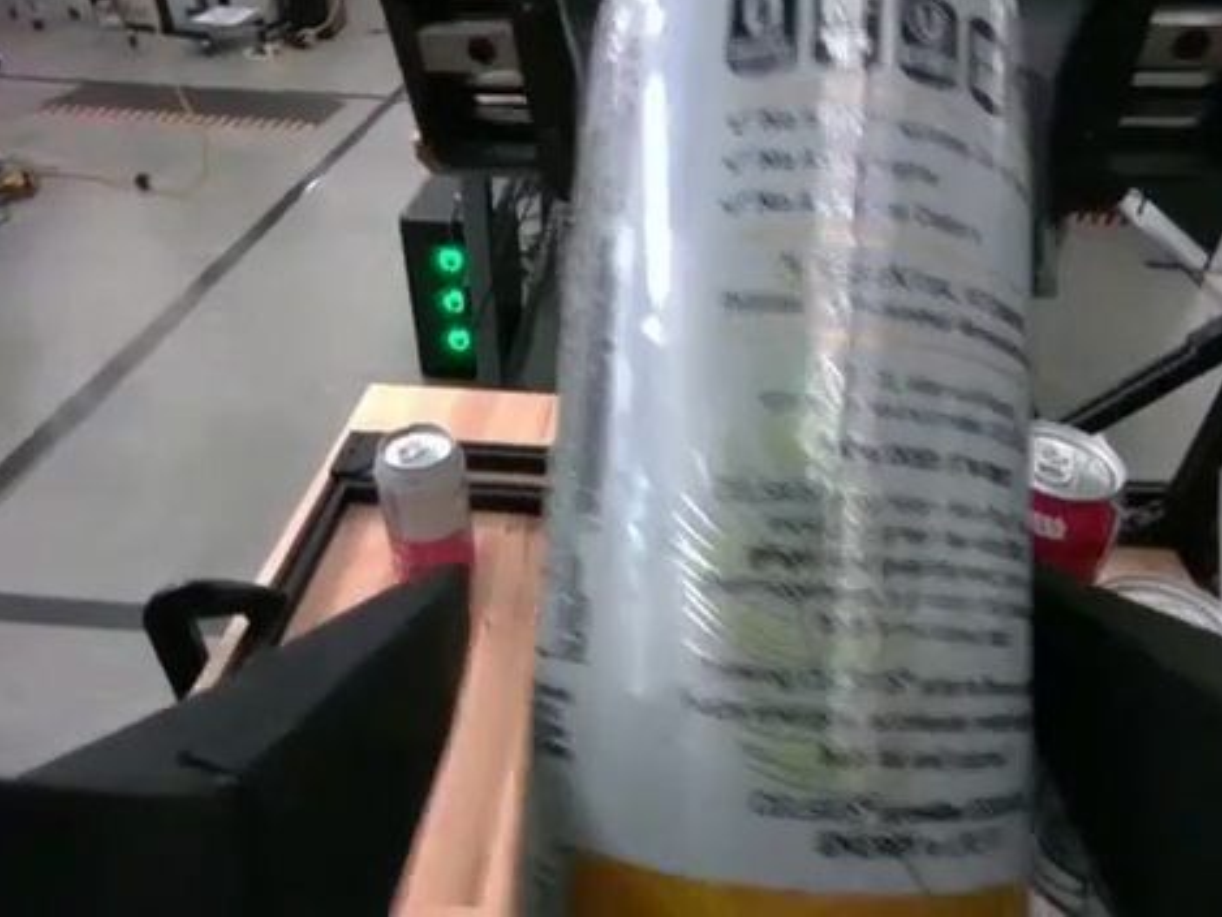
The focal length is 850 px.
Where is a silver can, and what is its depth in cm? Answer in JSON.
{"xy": [782, 751], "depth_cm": 7.0}
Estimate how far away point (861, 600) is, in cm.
7.2
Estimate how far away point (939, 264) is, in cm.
7.8
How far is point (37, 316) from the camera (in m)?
2.676
